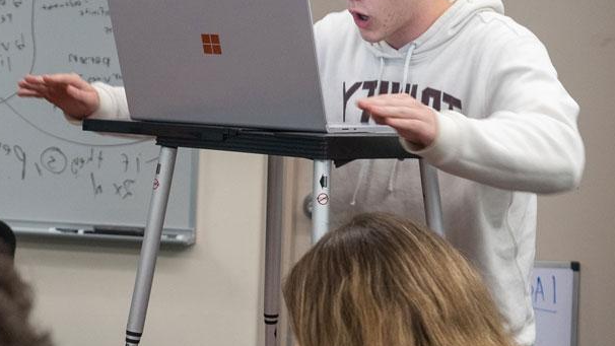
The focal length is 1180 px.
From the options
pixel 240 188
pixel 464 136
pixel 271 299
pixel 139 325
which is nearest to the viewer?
pixel 464 136

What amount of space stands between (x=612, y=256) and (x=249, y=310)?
41.0 inches

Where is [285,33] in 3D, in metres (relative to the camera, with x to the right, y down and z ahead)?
(-0.03, -0.18, 1.53)

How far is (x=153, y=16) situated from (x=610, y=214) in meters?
2.05

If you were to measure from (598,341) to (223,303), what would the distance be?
107 centimetres

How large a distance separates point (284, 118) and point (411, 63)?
0.40 m

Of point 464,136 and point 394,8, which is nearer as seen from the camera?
point 464,136

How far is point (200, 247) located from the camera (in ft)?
10.9

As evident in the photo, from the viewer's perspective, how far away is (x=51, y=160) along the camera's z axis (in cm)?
335

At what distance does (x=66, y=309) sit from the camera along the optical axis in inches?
135

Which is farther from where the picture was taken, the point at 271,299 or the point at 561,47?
the point at 561,47

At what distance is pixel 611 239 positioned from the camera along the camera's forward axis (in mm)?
3364

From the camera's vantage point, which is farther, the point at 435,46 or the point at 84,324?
the point at 84,324

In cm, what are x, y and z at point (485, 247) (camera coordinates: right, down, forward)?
(27, 11, 179)

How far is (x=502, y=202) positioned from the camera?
1.80 meters

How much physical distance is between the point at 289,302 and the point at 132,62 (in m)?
0.57

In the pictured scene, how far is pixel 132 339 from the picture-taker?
1.73 metres

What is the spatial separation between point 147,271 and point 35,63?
1699 millimetres

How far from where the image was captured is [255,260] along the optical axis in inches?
130

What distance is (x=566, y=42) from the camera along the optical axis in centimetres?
333

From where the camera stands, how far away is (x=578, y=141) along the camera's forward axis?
1611 millimetres

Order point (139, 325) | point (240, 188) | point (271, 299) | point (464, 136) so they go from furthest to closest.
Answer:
point (240, 188) → point (271, 299) → point (139, 325) → point (464, 136)

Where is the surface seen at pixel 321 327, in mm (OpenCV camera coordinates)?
(14, 155, 1195)
